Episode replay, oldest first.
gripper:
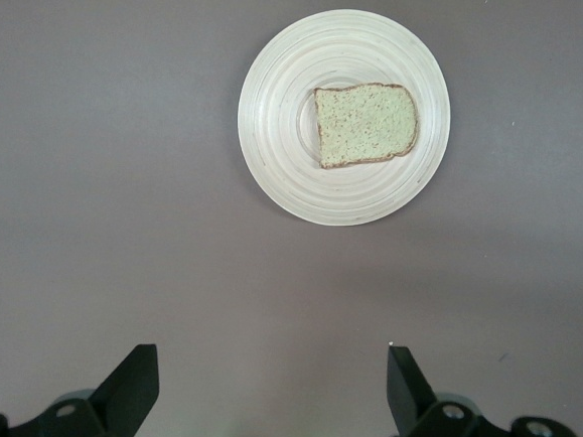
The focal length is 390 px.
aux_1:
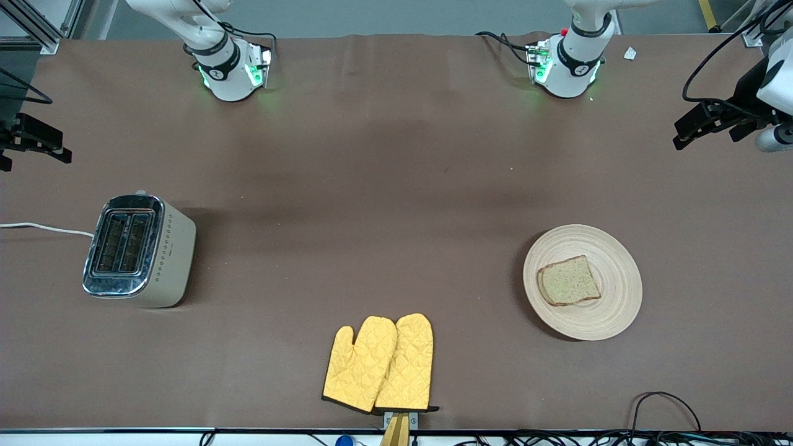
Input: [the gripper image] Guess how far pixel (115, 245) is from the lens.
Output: 25.4 inches.
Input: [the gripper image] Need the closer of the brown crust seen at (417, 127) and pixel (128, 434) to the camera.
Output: Pixel (128, 434).
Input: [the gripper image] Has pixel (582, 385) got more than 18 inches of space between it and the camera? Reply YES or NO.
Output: YES.
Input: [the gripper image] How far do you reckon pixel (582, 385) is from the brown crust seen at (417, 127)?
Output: 20.4 inches.
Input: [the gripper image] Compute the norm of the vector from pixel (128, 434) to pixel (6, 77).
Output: 27.1 inches.
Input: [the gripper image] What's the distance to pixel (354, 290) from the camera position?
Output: 25.0 inches.
